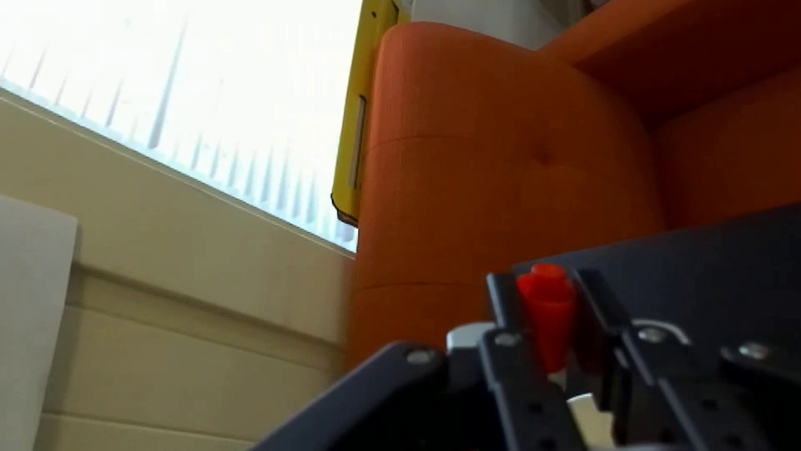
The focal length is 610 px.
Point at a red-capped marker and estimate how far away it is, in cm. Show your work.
Pixel: (546, 289)
Edge pixels: (539, 264), (567, 358)
Apparent span = √((567 − 539)² + (358 − 264)²) = 98 px
Physical span ≈ 2.6 cm
Distance from the camera = focal length × physical span ÷ apparent span = 610 × 2.6 ÷ 98 = 16.2 cm
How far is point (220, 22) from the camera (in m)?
0.669
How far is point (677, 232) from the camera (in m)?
0.421
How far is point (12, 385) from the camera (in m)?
0.414
